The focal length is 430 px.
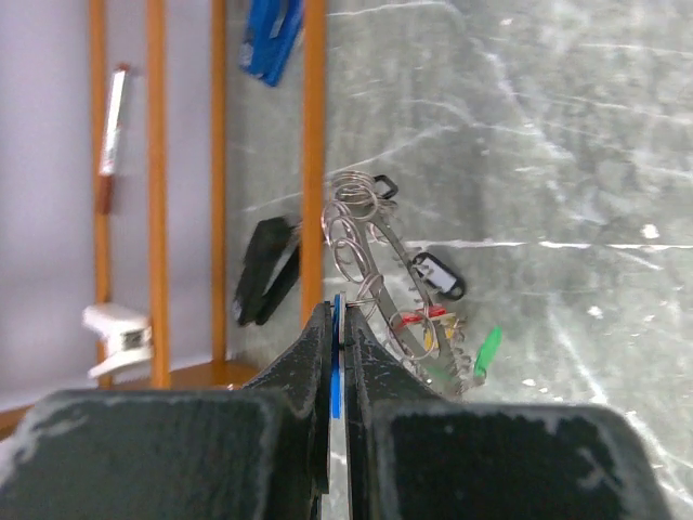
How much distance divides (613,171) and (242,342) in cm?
43.4

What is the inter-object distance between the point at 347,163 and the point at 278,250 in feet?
0.354

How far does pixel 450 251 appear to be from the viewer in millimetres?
345

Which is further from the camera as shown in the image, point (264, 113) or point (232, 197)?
point (232, 197)

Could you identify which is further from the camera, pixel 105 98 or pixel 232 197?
pixel 232 197

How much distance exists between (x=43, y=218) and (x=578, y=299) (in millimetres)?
474

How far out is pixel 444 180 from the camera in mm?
346

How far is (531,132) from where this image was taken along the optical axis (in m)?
0.299

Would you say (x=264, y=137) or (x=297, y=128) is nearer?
(x=297, y=128)

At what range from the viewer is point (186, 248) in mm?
520

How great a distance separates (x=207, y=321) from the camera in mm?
542

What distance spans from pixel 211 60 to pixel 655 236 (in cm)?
49.8

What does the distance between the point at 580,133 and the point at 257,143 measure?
1.141 feet

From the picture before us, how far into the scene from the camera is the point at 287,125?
46.6 centimetres

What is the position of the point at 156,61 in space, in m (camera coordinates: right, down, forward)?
(-0.148, -0.158, 0.329)

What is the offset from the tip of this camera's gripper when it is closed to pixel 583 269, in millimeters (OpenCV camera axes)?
(157, -15, 132)

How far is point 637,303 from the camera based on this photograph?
0.262 metres

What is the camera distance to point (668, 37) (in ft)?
0.807

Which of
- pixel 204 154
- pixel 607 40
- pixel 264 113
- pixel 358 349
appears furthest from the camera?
pixel 204 154

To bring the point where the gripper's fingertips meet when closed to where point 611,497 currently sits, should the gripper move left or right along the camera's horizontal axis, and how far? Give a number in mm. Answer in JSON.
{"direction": "right", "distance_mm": 18}

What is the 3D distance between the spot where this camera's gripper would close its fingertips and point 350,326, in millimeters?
28

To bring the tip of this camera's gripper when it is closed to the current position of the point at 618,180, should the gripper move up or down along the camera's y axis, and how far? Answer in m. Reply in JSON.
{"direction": "up", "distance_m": 0.071}

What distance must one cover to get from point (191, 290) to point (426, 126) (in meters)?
0.345

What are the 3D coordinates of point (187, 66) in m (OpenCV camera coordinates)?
(-0.192, -0.238, 0.511)

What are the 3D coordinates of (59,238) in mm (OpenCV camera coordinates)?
(-286, -24, 419)

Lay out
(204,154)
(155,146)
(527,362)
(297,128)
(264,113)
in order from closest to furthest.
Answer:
(527,362)
(155,146)
(297,128)
(264,113)
(204,154)

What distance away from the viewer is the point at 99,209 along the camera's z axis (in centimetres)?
41.7
